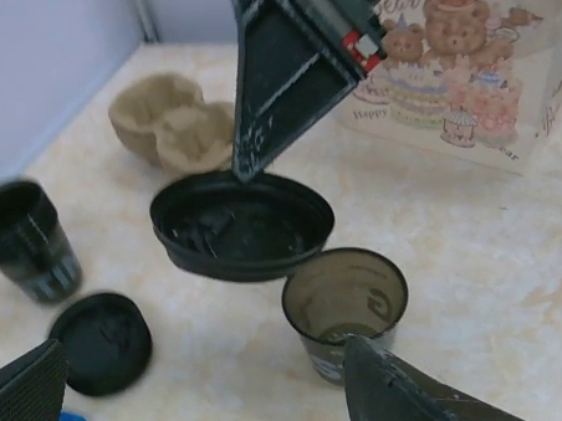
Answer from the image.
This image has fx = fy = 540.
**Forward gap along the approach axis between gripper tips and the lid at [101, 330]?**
7.9 inches

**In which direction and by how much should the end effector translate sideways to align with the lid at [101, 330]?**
left: 3.7 inches

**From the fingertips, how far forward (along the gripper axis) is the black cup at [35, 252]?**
10.8 inches

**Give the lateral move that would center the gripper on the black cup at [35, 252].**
left: 6.4 inches

